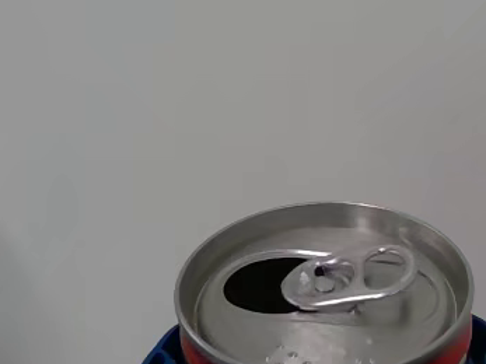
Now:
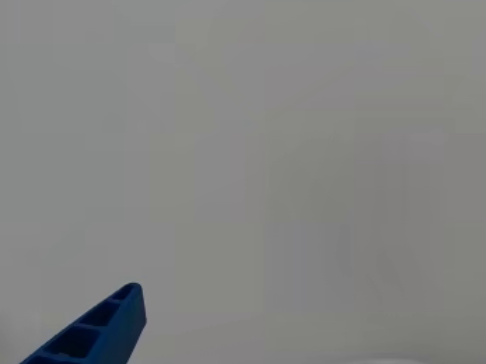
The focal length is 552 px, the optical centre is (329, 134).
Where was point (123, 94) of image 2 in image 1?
out of view
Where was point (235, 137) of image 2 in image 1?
[364, 31]
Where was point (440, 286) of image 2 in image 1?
out of view
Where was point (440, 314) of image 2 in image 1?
out of view
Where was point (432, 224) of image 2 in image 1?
out of view
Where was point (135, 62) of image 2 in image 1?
out of view
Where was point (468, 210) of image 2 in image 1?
out of view
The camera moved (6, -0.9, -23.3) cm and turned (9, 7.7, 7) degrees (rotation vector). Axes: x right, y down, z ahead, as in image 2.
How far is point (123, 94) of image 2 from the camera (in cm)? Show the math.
In image 1: out of view, so can't triangulate
Depth ~ 53.0 cm
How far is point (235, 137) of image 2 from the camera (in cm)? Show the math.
In image 1: (364, 31)
Lens distortion: small
Corrected for the turn = (364, 31) rotated by (-9, -7.7, -7) degrees = (282, 120)
Shift in x = 282 - 235 = 47 px
Pixels from centre = 282 - 329 = -47 px
Depth = (focal length * move right - pixels from centre * move ahead) / shift = (552 * 6 - (-47) * (-23.3)) / 47 = (3312 - 1095.1) / 47 = 2216.9 / 47 = 47.2 cm
